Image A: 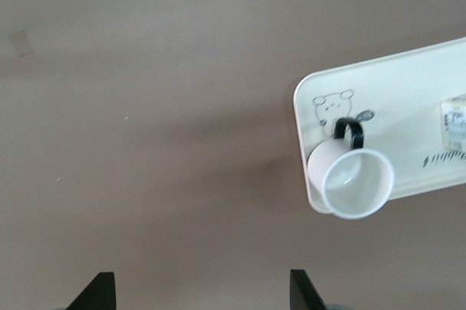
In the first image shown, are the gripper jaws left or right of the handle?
left
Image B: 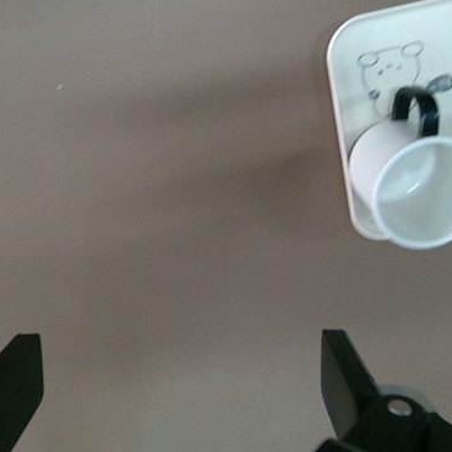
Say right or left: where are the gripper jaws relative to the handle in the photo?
left
